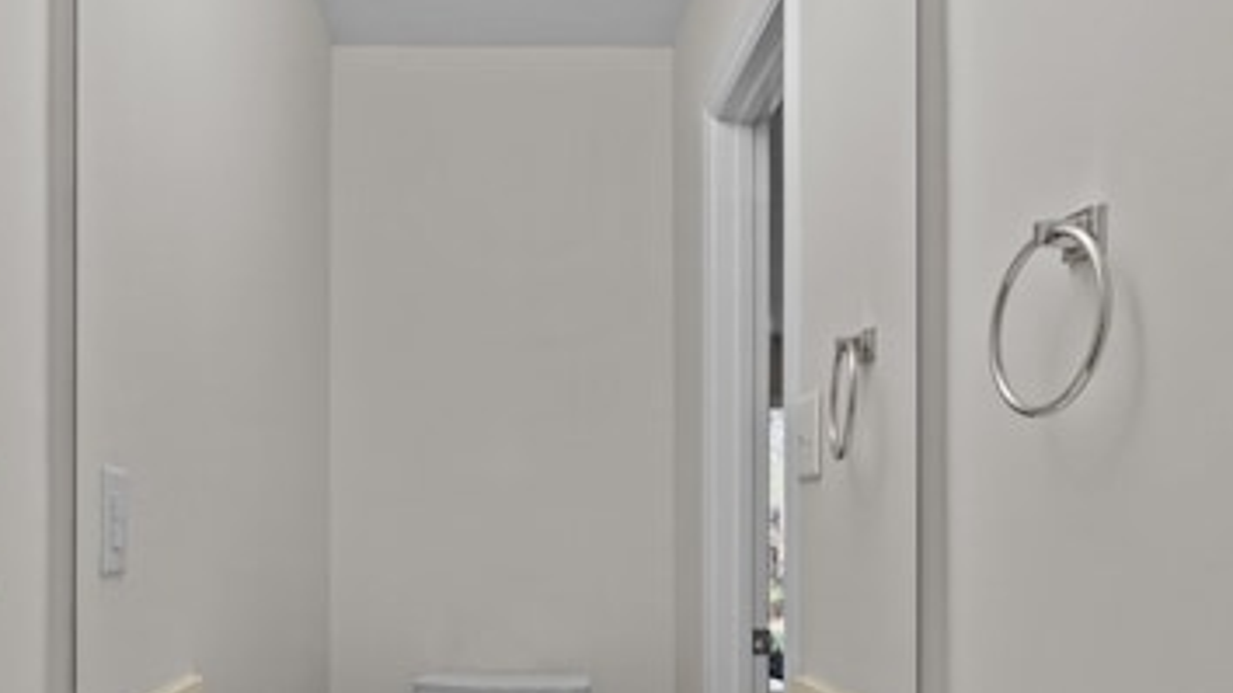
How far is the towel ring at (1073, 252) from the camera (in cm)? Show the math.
Edge pixels: (1046, 219), (1046, 417)
True size ≈ 14.2 cm
Apparent size = 417 − 219 = 198 px
Focal length ≈ 1510 px
Depth = focal length × true size / apparent size = 1510 × 14.2 / 198 = 108.3 cm
